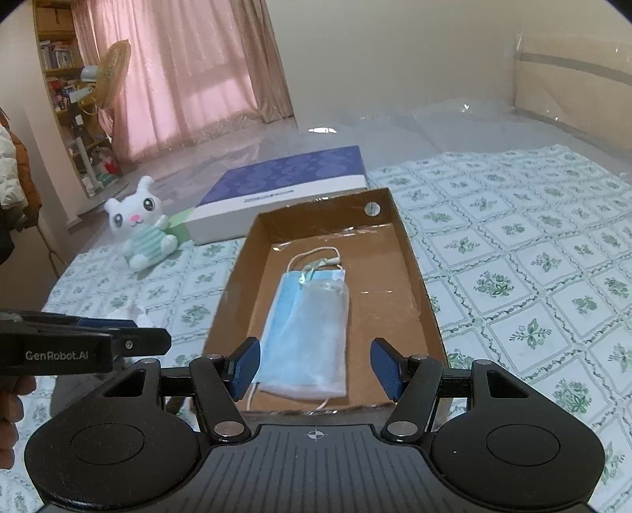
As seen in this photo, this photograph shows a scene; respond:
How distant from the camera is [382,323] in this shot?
32.1 centimetres

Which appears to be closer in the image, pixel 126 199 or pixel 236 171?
pixel 126 199

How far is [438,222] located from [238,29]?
1.931m

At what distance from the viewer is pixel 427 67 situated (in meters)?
1.075

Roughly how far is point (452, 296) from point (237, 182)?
0.516 m

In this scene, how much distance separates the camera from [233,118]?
5.927 ft

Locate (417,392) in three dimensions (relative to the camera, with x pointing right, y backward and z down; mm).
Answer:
(28, -72, 32)

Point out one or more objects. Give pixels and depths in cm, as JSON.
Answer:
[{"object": "translucent white pouch", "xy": [322, 335], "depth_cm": 29.5}]

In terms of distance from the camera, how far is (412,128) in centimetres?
91.7

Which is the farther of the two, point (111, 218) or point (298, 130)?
point (298, 130)

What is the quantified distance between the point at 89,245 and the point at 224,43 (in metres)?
1.618

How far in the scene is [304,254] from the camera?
1.488 ft

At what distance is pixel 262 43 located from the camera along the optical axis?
1449 millimetres

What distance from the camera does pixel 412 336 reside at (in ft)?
0.977

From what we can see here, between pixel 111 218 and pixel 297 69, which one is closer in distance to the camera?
pixel 111 218

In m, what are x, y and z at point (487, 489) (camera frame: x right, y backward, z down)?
(0.030, -0.035, 0.038)

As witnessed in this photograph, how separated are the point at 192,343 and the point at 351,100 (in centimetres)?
123.2

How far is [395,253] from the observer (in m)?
0.407
